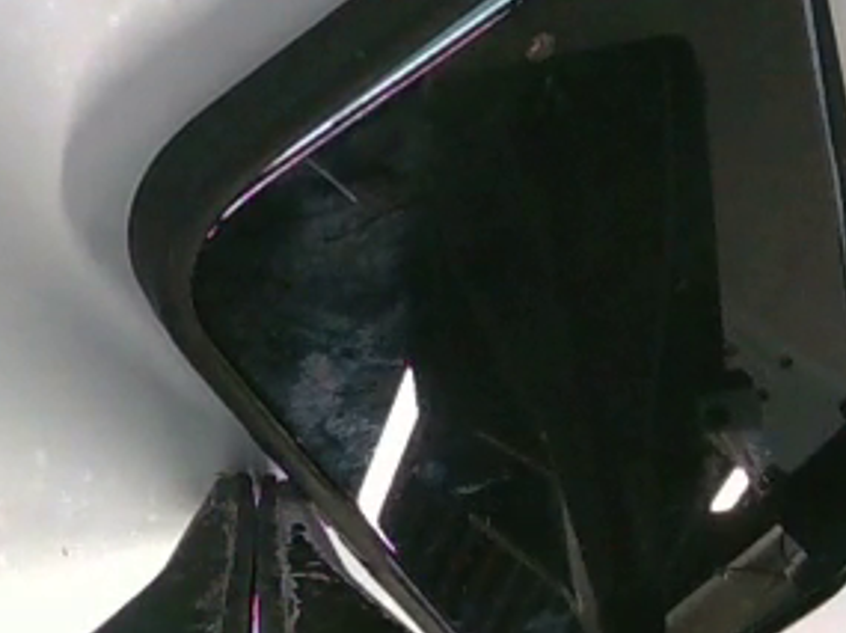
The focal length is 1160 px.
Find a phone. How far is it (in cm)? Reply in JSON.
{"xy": [509, 254], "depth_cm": 12.4}
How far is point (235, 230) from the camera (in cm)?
11.0
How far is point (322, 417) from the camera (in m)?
0.13
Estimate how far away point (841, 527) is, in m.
0.18
